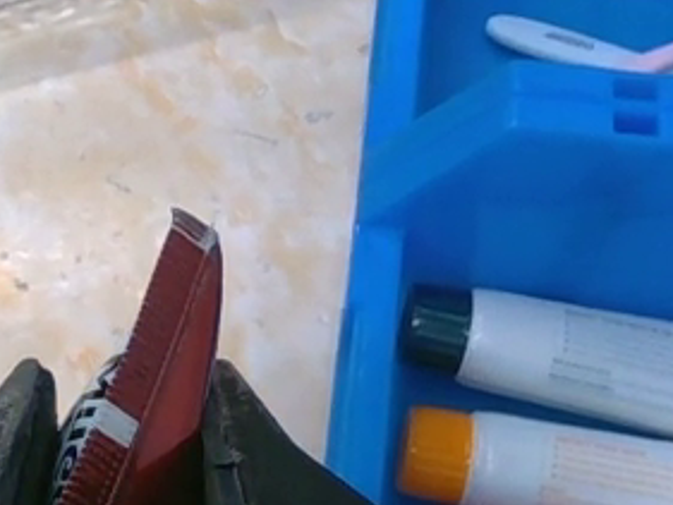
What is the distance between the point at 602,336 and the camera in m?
0.338

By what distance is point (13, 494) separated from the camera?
99mm

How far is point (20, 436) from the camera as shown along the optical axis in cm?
10.8

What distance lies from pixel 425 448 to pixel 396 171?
0.083m

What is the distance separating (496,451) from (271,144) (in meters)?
0.148

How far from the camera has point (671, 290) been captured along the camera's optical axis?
1.120ft

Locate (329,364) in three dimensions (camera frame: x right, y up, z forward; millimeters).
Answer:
(-4, -38, 360)

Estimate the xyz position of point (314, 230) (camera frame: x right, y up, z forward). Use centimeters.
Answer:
(-0.9, 0.8, 38.4)

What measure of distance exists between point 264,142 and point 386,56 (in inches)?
2.64

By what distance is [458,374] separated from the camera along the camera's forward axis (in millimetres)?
338

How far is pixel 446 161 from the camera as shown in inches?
11.51

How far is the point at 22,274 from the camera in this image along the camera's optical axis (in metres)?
0.369

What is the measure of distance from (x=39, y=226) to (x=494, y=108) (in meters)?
0.182

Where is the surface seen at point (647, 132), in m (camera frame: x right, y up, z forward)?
(0.076, 0.030, 0.276)

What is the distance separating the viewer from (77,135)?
39.8 centimetres

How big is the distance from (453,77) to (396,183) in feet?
0.386

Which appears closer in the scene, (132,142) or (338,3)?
(132,142)

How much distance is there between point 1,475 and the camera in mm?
96

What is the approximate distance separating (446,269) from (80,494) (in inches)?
9.58
